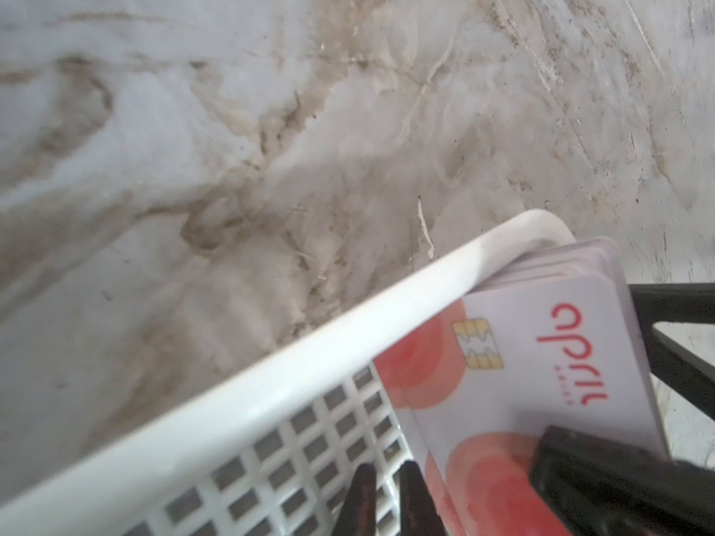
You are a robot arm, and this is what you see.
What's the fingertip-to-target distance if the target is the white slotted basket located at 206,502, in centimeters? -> 4.2cm
